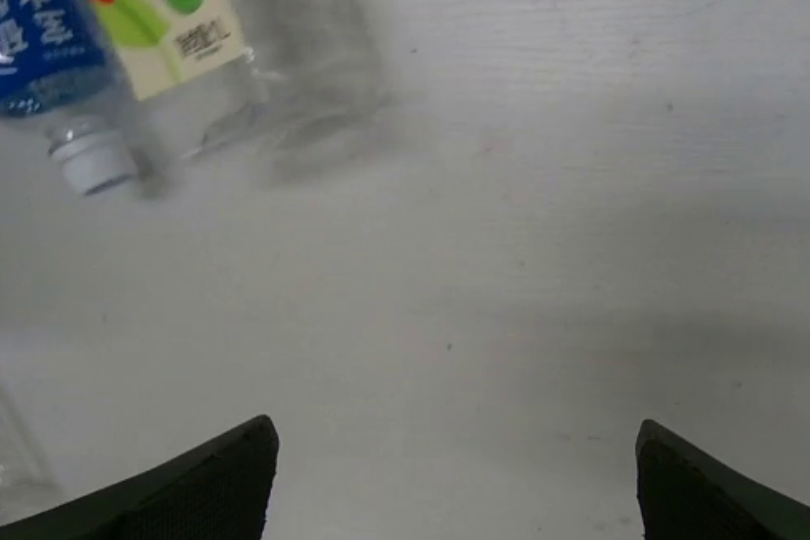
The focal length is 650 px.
How much further along its pointing direction must the tool tip go to reach the level of the blue-labelled bottle @ [22, 55]? Answer in cm. Write numbers in words.
Answer:
nineteen centimetres
Please estimate the fingertips' distance from the red-green-labelled bottle @ [175, 14]. Answer in cm. Write numbers in words.
Answer:
seventeen centimetres
Is the blue-labelled bottle @ [22, 55] sitting left or right of the fingertips?
Answer:
left
